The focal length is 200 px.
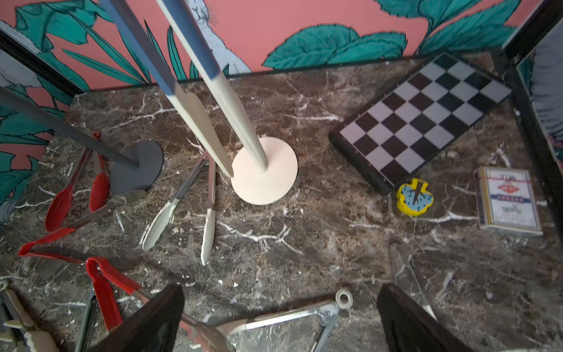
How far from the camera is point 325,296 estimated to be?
1.003 ft

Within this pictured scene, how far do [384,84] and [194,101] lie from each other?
41.1 cm

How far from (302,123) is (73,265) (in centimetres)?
55.8

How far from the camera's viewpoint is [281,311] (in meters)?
0.31

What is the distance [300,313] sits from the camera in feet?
0.96

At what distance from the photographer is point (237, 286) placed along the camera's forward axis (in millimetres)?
334

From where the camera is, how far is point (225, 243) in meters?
0.36

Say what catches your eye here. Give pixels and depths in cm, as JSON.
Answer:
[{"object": "chessboard", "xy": [421, 115], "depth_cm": 34.6}, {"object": "yellow toy", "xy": [414, 198], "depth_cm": 31.4}, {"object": "card box", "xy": [506, 200], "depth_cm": 28.6}]

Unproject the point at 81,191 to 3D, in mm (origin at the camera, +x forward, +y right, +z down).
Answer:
(481, -482, 24)

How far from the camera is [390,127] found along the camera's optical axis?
35.0cm

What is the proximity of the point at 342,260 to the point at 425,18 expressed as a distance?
0.48 m

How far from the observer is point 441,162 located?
0.34 m

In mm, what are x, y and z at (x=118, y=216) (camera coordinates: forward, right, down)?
(433, -352, 72)

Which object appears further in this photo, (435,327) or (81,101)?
(81,101)

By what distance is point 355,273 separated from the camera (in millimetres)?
307

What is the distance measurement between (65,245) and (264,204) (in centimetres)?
45.7

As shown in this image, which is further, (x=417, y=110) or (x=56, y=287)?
(x=56, y=287)

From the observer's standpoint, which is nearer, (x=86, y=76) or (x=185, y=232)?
(x=185, y=232)
